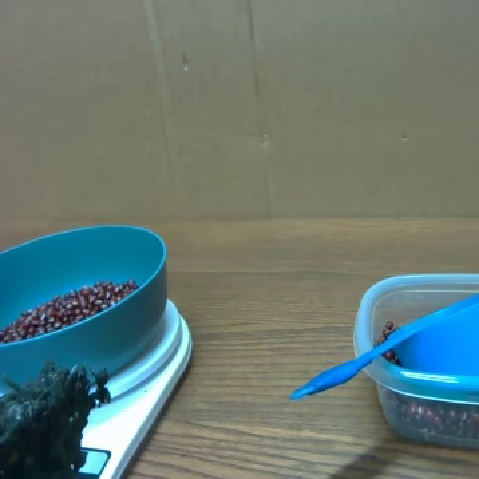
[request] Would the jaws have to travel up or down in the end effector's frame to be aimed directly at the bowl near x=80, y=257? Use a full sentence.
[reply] In the gripper frame, the vertical direction toward the bowl near x=80, y=257 is down.
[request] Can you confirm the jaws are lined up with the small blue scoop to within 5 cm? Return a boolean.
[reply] False
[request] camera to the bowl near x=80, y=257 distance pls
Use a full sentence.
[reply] In camera coordinates, the bowl near x=80, y=257 has a depth of 40.3 cm.
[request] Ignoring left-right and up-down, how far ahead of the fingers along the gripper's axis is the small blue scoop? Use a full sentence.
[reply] Ignoring sideways offset, the small blue scoop is ahead of the fingertips along the gripper's pointing direction by 13.3 cm.
